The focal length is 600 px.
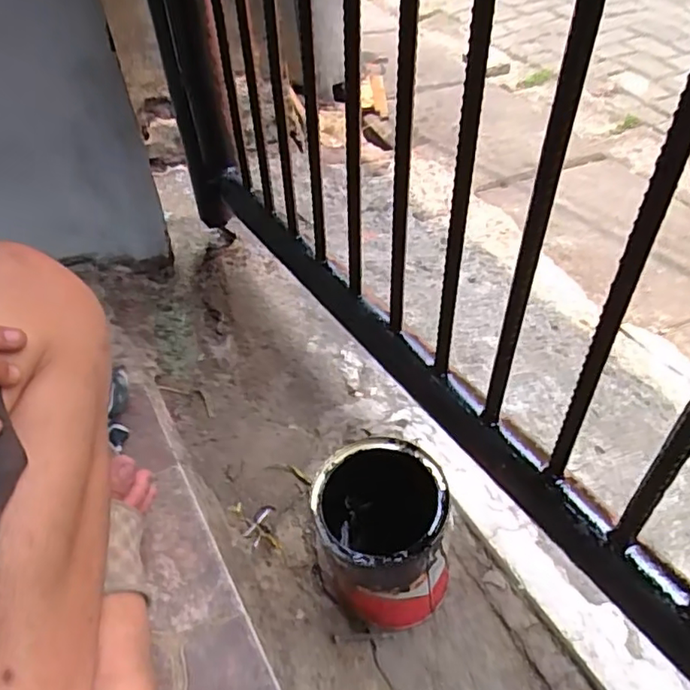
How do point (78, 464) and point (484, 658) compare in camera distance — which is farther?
point (484, 658)

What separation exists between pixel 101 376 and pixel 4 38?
452 millimetres

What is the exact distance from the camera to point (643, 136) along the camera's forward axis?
1.89m

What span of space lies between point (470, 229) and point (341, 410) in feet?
2.15

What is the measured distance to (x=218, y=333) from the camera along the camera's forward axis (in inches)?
31.55

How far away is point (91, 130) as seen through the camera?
703 millimetres

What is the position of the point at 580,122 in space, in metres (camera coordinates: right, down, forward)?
(0.786, -0.744, 1.989)

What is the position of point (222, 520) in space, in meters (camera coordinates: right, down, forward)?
(-0.116, 0.166, 0.565)

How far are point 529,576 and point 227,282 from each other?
21.07 inches

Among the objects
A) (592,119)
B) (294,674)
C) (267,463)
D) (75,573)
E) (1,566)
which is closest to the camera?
(1,566)

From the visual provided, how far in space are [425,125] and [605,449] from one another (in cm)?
146.6

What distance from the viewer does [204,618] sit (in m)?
0.46

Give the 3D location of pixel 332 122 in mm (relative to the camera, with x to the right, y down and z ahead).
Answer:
(-39, -698, 1874)

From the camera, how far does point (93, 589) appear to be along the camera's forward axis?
365 mm

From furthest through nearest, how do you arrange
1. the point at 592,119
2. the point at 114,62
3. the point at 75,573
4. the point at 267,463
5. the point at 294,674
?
the point at 592,119 > the point at 114,62 > the point at 267,463 > the point at 294,674 > the point at 75,573

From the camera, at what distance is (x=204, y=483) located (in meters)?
0.60

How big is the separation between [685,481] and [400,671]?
45.6cm

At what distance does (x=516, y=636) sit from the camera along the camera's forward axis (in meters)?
0.48

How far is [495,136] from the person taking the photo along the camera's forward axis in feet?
5.90

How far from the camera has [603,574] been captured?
39.1cm

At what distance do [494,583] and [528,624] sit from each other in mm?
42

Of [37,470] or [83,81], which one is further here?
[83,81]

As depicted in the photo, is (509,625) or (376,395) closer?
(509,625)
